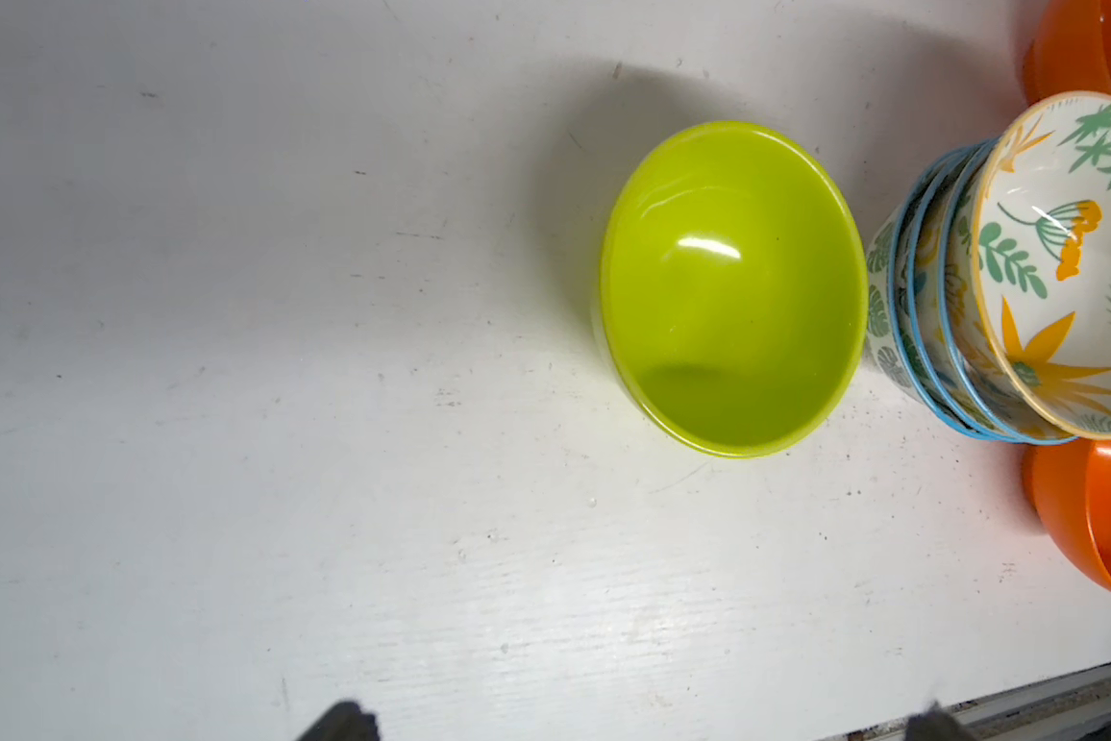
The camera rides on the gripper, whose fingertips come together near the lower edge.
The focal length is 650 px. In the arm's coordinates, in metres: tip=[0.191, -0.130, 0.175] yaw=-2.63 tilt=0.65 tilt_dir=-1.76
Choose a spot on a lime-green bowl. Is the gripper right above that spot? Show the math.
Lime-green bowl: pixel (728, 284)
Spot straight below the gripper: (459, 523)
Error right in the picture ≈ 0.107 m
Error up in the picture ≈ 0.087 m
Picture right, in the arm's axes = (cos(yaw), sin(yaw)) = (cos(-2.63), sin(-2.63)) = (-0.872, -0.490)
Picture up, in the arm's axes = (-sin(yaw), cos(yaw)) = (0.490, -0.872)
Move = error right × picture right + error up × picture up = 0.107 × (-0.872, -0.490) + 0.087 × (0.490, -0.872) = (-0.051, -0.128) m
Target = tip + move = (0.191, -0.130) + (-0.051, -0.128) = (0.140, -0.258) m
Distance to move = √((-0.051)² + (-0.128)²) = 0.138 m
Lined up (within 0.02 m)? 0.138 ≥ 0.02, so no
